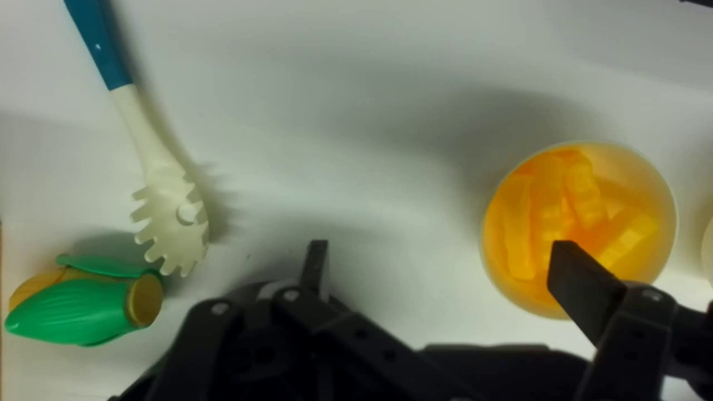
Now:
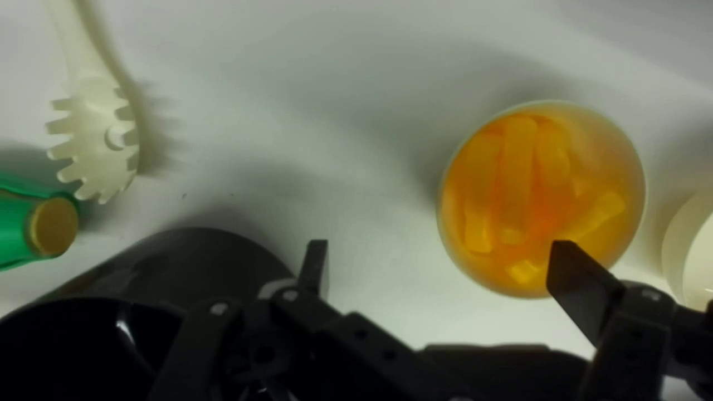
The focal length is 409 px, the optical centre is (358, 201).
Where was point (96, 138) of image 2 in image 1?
[169, 217]
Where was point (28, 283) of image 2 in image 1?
[124, 348]
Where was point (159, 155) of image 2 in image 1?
[222, 223]
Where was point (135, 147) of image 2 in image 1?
[205, 223]
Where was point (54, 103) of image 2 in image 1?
[134, 195]
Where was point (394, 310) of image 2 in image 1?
[451, 336]
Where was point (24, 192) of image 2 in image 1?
[119, 274]
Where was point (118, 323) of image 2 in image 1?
hidden
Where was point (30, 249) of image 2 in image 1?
[129, 322]
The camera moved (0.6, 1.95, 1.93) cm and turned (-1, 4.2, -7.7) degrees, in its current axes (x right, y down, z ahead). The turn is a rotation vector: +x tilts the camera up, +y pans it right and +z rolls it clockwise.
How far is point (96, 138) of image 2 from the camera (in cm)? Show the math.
Same point in image 1: (169, 217)
Lens distortion: small
Without the rotation = (169, 217) rotated by (1, -4.2, 7.7) degrees = (131, 182)
Disparity in y = 182 − 138 = 44 px
Pixels from centre = 182 − 201 = -19 px
Depth = (focal length × move down − pixels from centre × move ahead) / disparity = (409 × 1.95 − (-19) × 1.93) / 44 = (797.55 − (-36.67)) / 44 = 834.22 / 44 = 19.0 cm
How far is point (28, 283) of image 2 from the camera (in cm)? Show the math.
Same point in image 1: (124, 348)
Lens distortion: small
Without the rotation = (124, 348) rotated by (1, -4.2, 7.7) degrees = (66, 311)
Disparity in x = 66 − 28 = 38 px
Pixels from centre = 66 − 358 = -292 px
Depth = (focal length × move right − pixels from centre × move ahead) / disparity = (409 × 0.6 − (-292) × 1.93) / 38 = (245.4 − (-563.56)) / 38 = 808.96 / 38 = 21.3 cm
